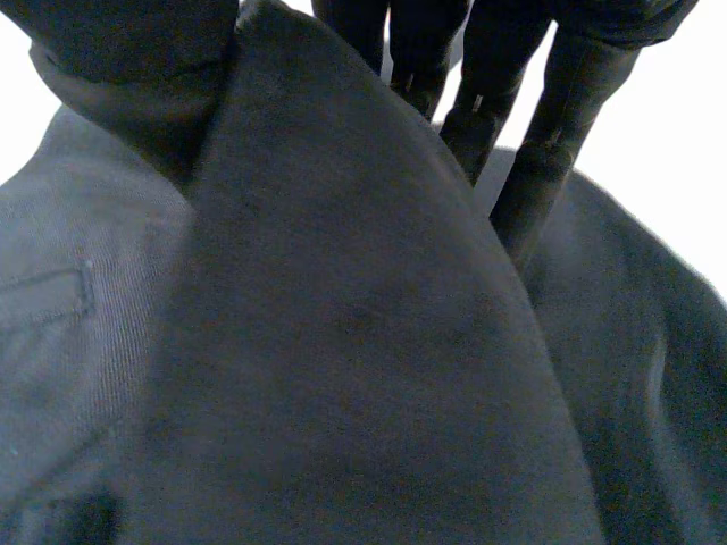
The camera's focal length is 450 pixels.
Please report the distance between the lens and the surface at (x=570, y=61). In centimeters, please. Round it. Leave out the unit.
10
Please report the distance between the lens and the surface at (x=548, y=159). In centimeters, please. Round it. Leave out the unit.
12
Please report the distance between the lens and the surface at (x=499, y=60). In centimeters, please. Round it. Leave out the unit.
12
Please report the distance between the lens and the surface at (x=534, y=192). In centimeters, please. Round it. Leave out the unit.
12
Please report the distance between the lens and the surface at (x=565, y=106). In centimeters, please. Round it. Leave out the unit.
11
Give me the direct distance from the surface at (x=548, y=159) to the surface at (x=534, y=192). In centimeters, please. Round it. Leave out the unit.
1
